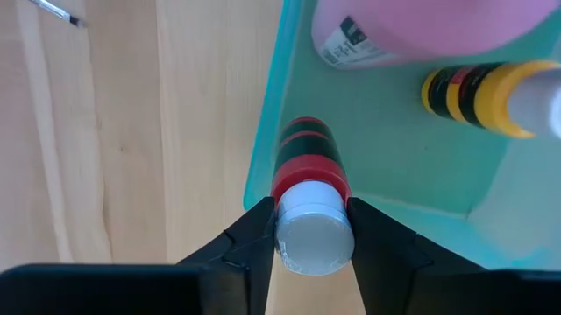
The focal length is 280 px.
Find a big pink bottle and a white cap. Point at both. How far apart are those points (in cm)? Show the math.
Big pink bottle: at (371, 33), depth ≈ 7.2 cm
White cap: at (314, 236), depth ≈ 9.1 cm
Offset across the image ≈ 5.8 cm
Depth offset = 9.1 - 7.2 = 1.9 cm
Total distance = sqrt(offset across the image^2 + depth offset^2) = sqrt(5.8^2 + 1.9^2) = 6.1 cm
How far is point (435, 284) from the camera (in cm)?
5.2
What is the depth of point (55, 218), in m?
0.231
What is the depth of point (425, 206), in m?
0.219
